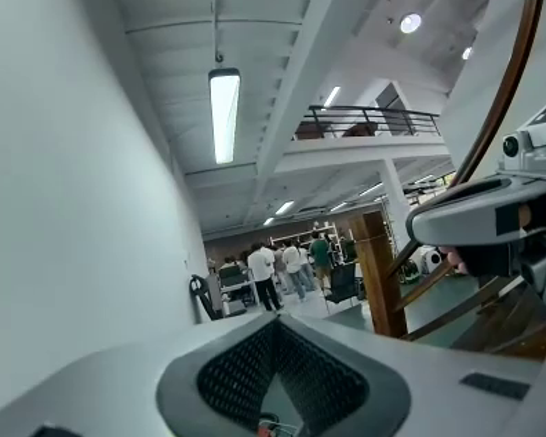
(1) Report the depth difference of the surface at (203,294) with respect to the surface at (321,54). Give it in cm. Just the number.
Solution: 61
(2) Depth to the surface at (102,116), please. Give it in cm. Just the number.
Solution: 65
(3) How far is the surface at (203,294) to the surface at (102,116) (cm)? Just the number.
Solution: 157
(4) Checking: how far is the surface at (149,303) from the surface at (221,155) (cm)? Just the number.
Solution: 152
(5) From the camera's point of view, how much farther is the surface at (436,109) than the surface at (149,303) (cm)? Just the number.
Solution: 395
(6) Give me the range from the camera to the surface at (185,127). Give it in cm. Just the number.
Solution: 194
